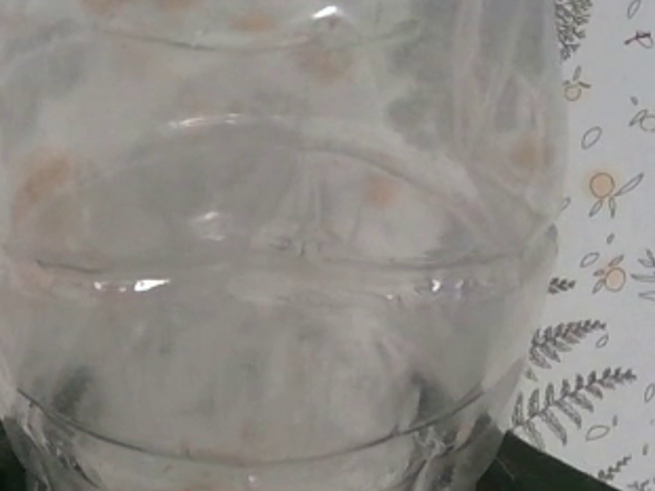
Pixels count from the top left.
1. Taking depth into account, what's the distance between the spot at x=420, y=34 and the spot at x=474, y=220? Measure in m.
about 0.073 m
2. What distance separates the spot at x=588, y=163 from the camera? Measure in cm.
about 30.9 cm
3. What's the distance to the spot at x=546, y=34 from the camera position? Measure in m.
about 0.318 m
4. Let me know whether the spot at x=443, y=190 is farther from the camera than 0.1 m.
yes
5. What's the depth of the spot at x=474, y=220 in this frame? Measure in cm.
about 31.2 cm
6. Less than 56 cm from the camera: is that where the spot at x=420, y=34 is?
yes
